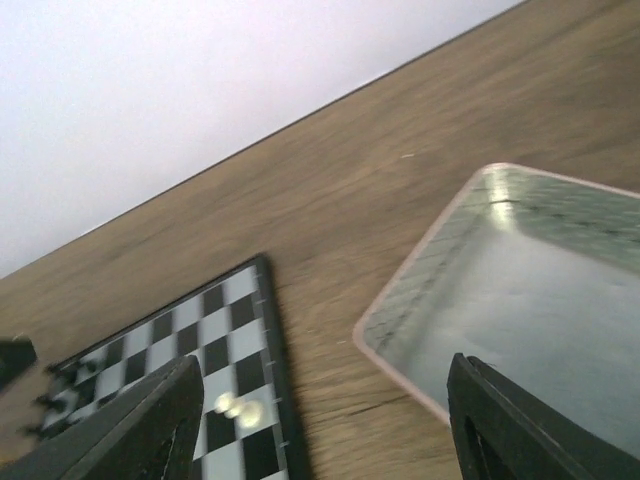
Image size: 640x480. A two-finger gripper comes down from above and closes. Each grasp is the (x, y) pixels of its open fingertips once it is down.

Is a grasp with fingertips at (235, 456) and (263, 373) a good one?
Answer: Yes

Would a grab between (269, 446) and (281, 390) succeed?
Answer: No

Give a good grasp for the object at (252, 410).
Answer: [[236, 441], [260, 385]]

